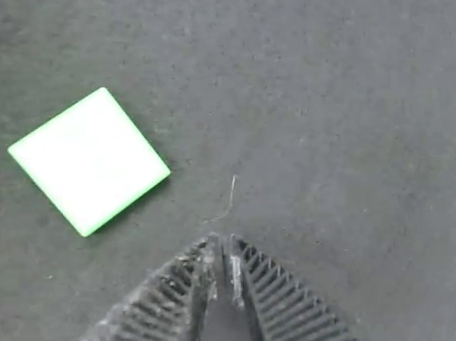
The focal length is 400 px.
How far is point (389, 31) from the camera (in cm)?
17.3
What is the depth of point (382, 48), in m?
0.17
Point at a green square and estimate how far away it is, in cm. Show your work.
Location: (89, 160)
Endpoints: (54, 117), (126, 208)
Span in the image = sqrt((126 - 54)^2 + (208 - 117)^2) = 116 px
Actual span ≈ 3.8 cm
Depth = focal length * actual span / span in the image = 400 * 3.8 / 116 = 13.1 cm
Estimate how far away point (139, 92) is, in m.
0.15
